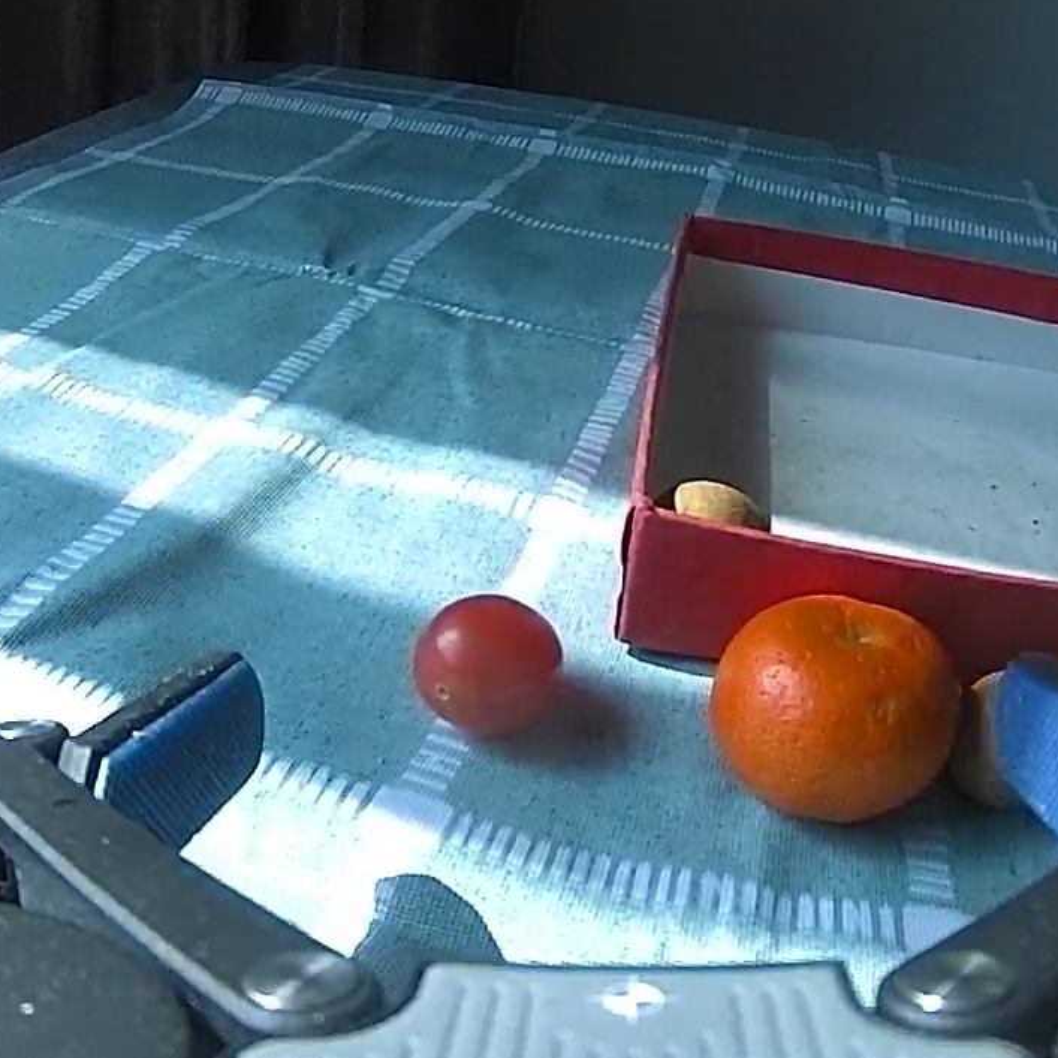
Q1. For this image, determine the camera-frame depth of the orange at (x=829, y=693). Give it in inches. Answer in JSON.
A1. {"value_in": 7.0}

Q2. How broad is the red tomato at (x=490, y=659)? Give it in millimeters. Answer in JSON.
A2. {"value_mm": 26}

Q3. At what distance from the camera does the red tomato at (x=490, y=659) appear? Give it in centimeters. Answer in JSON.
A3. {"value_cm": 19.0}

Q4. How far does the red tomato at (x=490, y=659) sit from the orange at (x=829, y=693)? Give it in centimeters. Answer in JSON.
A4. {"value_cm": 5.9}

